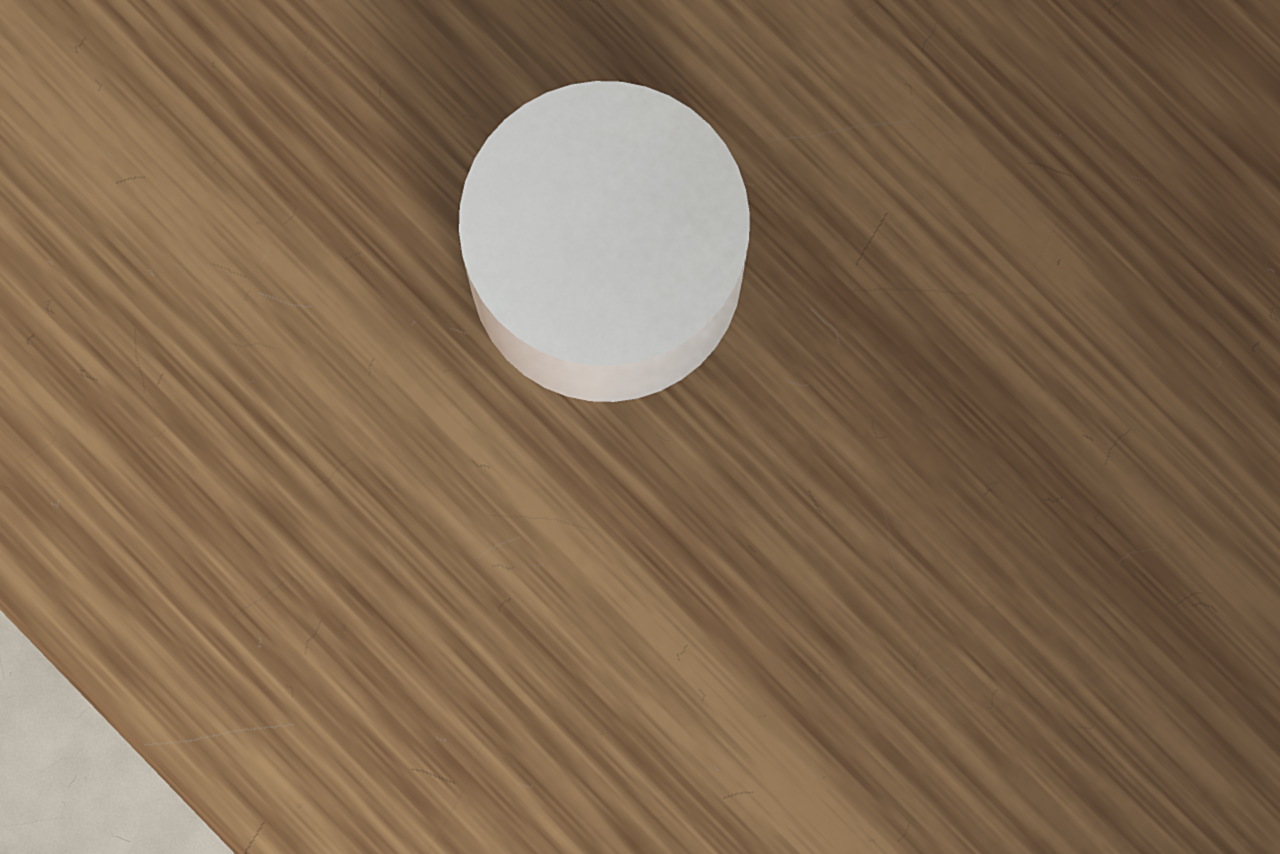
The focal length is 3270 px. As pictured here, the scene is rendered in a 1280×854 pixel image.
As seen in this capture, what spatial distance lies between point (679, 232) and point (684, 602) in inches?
3.05

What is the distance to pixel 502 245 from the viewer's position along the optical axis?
0.609 metres

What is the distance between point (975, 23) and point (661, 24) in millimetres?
63

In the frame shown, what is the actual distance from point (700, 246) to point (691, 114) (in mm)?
25

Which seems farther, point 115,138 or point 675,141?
point 115,138

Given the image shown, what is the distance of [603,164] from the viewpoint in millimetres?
612

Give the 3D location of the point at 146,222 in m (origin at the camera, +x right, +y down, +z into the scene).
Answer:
(-0.099, -0.041, 0.653)

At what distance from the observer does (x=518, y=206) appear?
611 mm

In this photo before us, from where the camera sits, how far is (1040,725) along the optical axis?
63.8 centimetres

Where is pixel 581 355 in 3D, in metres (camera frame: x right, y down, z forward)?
(-0.011, -0.013, 0.606)

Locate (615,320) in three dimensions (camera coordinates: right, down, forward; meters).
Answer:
(-0.005, -0.020, 0.607)

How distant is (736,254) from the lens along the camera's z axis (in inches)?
23.99

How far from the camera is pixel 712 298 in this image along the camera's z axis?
0.608 m

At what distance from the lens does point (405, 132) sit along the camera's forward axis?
2.152 ft

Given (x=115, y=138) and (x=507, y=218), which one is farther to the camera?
(x=115, y=138)

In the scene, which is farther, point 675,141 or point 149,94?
point 149,94

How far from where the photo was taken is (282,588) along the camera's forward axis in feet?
2.106

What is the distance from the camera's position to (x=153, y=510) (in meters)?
0.644

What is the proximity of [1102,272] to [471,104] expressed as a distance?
0.131 meters

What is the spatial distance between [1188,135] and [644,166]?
0.118m

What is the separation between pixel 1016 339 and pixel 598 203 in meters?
0.095
